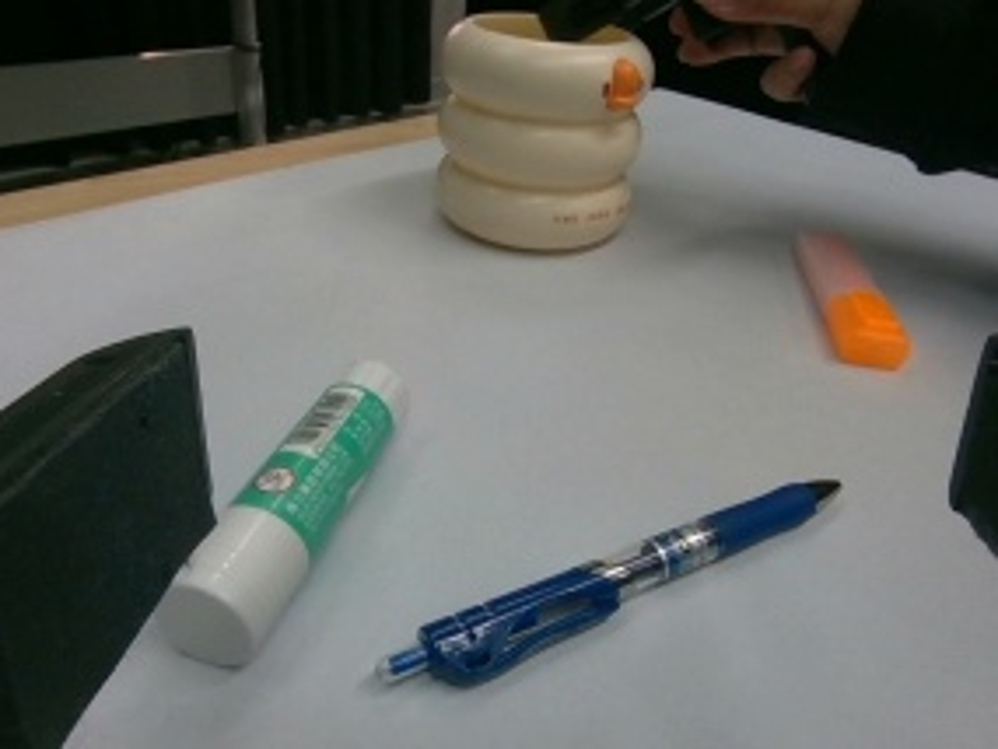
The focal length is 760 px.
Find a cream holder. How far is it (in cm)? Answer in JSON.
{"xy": [537, 134], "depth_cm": 34.5}
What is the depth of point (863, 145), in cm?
60.1
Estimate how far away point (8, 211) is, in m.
0.416
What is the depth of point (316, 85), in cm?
251.3
